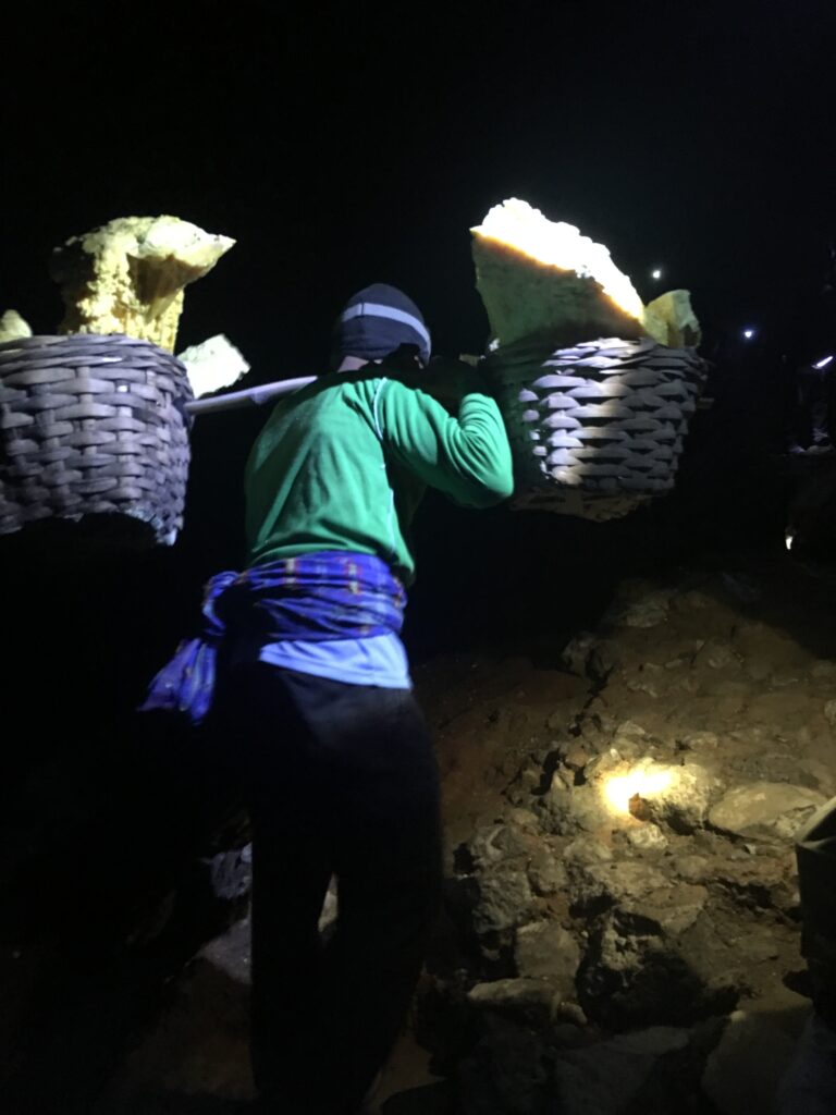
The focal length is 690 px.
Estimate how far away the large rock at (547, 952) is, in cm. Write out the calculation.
Edges: (553, 921), (553, 986)
True size ≈ 19.8 cm
Size in the image = 986 - 921 = 65 px
Depth = focal length × true size / size in the image = 690 × 19.8 / 65 = 210.2 cm
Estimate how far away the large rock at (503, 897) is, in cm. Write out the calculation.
Edges: (503, 869), (502, 932)
True size ≈ 20.5 cm
Size in the image = √((503 - 502)² + (932 - 869)²) = 63 px
Depth = focal length × true size / size in the image = 690 × 20.5 / 63 = 224.5 cm
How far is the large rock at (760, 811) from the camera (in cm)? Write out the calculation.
Edges: (710, 807), (819, 810)
True size ≈ 36.3 cm
Size in the image = √((819 - 710)² + (810 - 807)²) = 109 px
Depth = focal length × true size / size in the image = 690 × 36.3 / 109 = 229.8 cm
